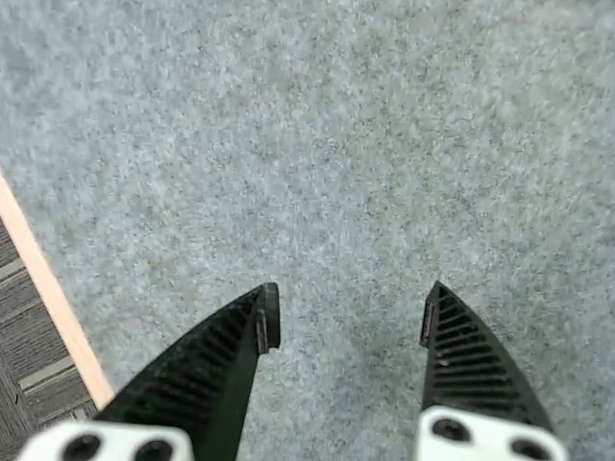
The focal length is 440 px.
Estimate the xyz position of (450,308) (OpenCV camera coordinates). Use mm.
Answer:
(41, 22, 116)

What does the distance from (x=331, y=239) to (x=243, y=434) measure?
0.10m

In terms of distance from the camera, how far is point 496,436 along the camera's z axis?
72 millimetres

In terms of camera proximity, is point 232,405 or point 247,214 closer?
point 232,405

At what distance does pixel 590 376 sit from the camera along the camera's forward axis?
6.55 inches

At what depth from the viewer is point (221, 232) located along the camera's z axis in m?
0.19

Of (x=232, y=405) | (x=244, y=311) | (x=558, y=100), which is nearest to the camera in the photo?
(x=232, y=405)

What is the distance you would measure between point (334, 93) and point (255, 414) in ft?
0.47

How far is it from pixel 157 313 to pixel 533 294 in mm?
157

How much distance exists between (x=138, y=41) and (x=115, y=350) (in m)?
0.14

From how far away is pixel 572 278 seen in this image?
0.17 metres

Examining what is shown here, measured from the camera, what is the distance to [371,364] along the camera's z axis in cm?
18.0

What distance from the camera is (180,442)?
0.236 feet

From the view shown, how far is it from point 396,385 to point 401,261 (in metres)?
0.05

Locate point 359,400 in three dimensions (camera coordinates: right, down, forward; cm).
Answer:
(2.7, 7.4, 18.5)

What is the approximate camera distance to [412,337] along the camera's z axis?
17.6 centimetres

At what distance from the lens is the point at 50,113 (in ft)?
0.65

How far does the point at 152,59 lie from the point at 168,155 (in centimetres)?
4.2

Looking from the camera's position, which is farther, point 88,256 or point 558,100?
point 88,256

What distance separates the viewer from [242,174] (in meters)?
0.19

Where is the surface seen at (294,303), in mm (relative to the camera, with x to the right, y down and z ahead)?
(-1, 34, 188)

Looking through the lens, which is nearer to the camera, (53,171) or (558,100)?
(558,100)

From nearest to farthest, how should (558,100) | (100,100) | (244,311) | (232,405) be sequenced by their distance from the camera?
(232,405) < (244,311) < (558,100) < (100,100)
